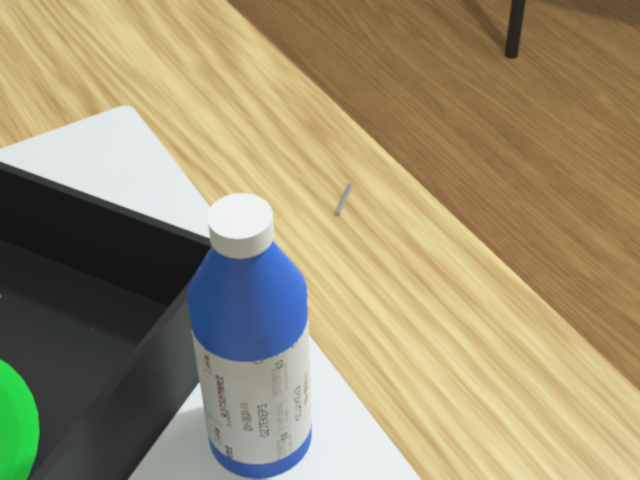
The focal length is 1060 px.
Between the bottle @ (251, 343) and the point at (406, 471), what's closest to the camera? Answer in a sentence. The bottle @ (251, 343) is the nearer one.
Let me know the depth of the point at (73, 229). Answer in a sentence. The depth is 67.3 centimeters.
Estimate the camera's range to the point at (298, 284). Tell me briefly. Approximately 52.0 centimeters.
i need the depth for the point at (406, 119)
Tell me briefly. Roughly 208.3 centimeters.
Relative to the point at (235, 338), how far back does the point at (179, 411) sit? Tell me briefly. 11.9 centimeters.
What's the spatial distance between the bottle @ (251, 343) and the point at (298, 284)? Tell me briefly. Roughly 3.7 centimeters in a straight line.
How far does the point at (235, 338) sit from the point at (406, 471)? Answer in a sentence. I get 15.0 centimeters.
